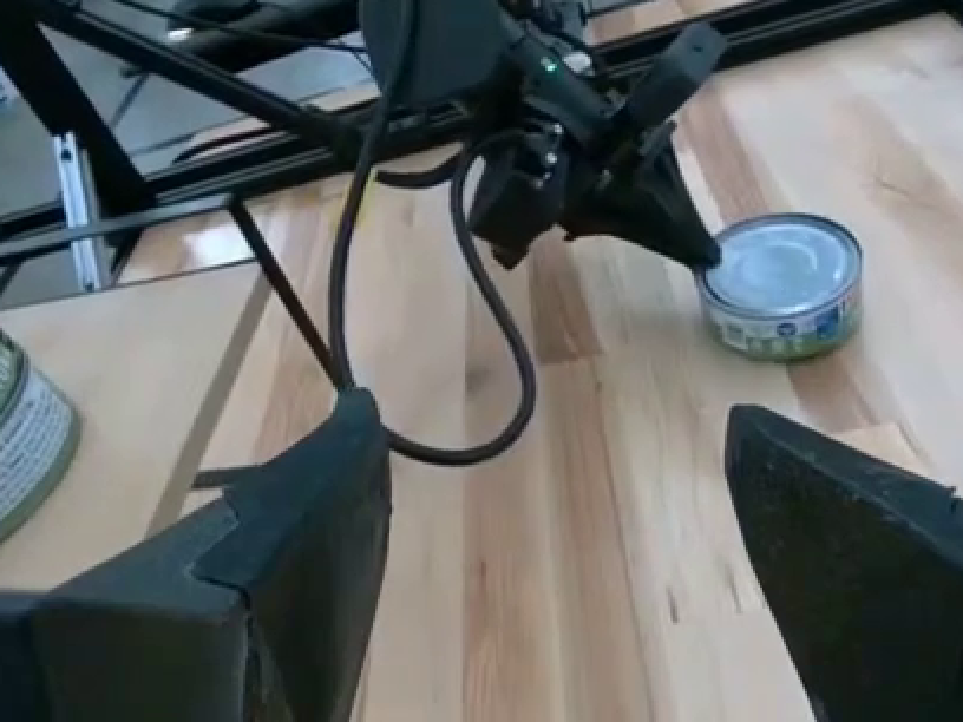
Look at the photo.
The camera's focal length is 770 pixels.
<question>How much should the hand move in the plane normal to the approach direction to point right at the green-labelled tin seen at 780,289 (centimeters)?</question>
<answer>right by 13.6 cm / down by 7.5 cm</answer>
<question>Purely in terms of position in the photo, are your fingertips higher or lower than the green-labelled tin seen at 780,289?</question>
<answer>lower</answer>
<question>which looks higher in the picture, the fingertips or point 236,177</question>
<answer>point 236,177</answer>
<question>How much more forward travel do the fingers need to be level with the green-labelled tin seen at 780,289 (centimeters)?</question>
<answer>27.6 cm</answer>
